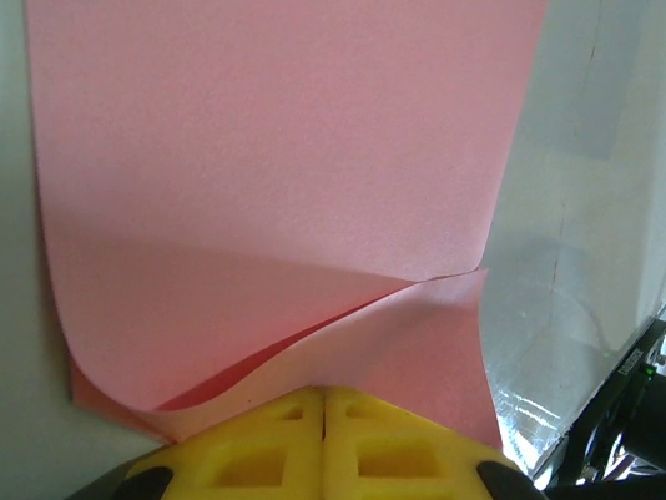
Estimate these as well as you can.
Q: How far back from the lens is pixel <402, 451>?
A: 2.9 in
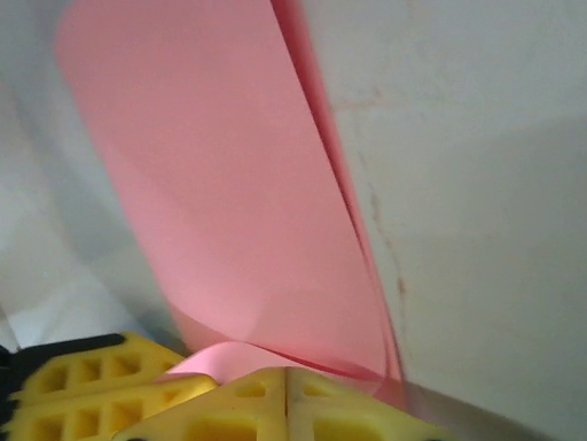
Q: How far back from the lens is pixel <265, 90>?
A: 3.6 in
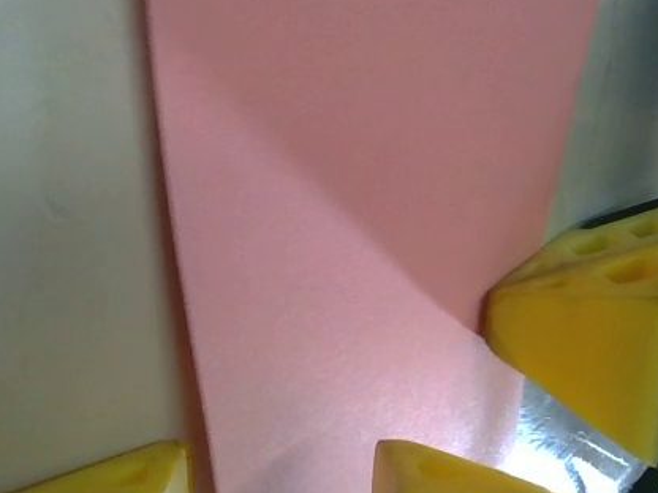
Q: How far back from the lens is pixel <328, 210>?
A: 3.9 in
